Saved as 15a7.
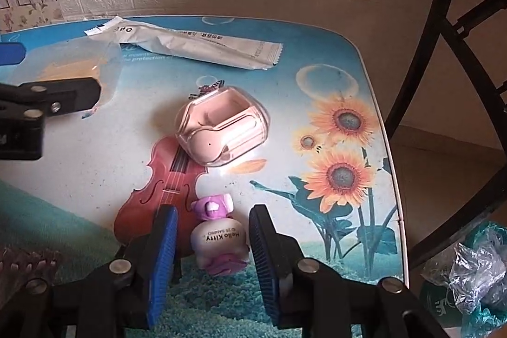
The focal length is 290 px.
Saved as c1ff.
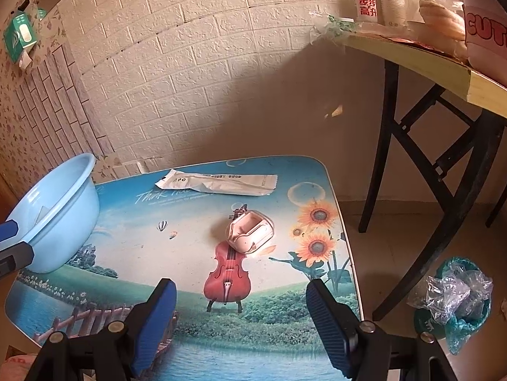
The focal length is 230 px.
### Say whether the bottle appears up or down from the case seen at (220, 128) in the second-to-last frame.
Down

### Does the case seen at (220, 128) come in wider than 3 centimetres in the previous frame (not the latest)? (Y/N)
Y

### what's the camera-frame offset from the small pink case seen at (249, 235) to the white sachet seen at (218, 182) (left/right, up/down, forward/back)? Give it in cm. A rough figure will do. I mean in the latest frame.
Left 4 centimetres, up 7 centimetres, forward 9 centimetres

